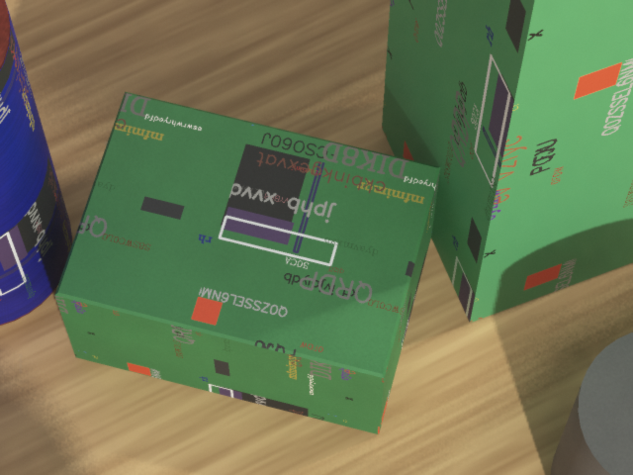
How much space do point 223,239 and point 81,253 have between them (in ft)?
0.12

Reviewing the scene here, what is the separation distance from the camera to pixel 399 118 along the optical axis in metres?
0.56

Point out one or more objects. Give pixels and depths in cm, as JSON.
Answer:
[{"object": "box", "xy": [249, 261], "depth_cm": 51.9}]

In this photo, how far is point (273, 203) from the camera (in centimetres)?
52.6

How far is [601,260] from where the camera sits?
0.56 meters

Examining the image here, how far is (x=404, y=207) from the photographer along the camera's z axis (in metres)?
0.53

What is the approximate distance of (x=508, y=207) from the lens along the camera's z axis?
494mm

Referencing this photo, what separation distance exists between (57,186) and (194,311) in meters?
0.06

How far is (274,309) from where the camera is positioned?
514mm

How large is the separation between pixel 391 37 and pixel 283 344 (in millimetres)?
92

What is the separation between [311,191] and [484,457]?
9.2 cm

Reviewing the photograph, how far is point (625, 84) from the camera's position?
0.45 metres

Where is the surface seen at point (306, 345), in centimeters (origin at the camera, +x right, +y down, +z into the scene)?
(-0.3, 2.8, 51.0)

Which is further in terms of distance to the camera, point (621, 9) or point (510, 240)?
point (510, 240)

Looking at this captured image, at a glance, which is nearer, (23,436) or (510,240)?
(510,240)

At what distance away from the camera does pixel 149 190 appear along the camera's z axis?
0.53 metres

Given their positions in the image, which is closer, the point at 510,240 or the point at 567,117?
the point at 567,117

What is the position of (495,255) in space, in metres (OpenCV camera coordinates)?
(0.048, 0.005, 0.522)
